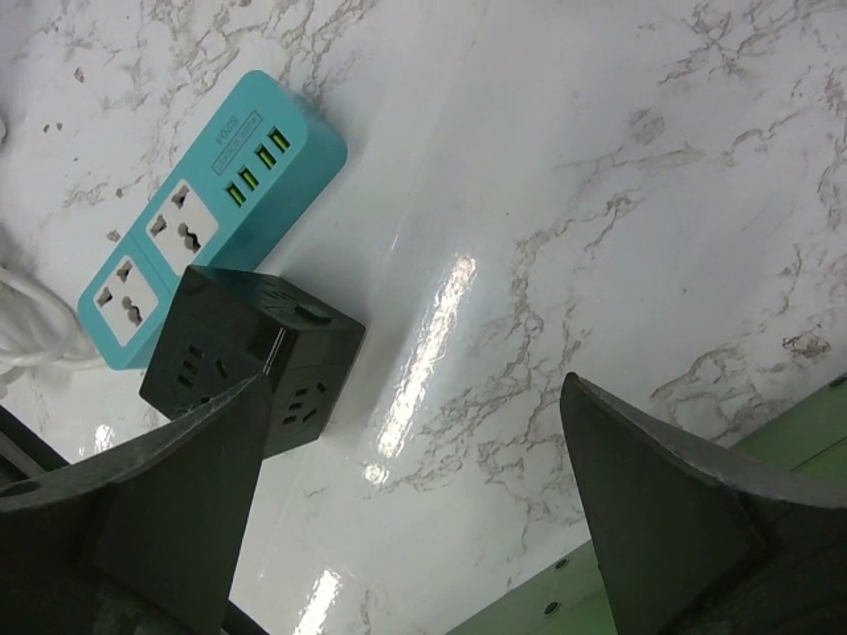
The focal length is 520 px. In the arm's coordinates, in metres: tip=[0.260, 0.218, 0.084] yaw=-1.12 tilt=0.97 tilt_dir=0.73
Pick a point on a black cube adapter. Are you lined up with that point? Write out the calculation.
Black cube adapter: pixel (252, 357)
Where the gripper would land if it went straight down: (480, 377)
Error right in the picture ≈ -0.069 m
Error up in the picture ≈ 0.009 m
Picture right, in the arm's axes = (cos(yaw), sin(yaw)) = (cos(-1.12), sin(-1.12)) = (0.436, -0.900)
Picture up, in the arm's axes = (-sin(yaw), cos(yaw)) = (0.900, 0.436)
Move = error right × picture right + error up × picture up = -0.069 × (0.436, -0.900) + 0.009 × (0.900, 0.436) = (-0.022, 0.066) m
New position = tip + move = (0.260, 0.218) + (-0.022, 0.066) = (0.238, 0.284) m
Distance to move = √((-0.022)² + 0.066²) = 0.070 m
Lined up (within 0.02 m)? 0.070 ≥ 0.02, so no
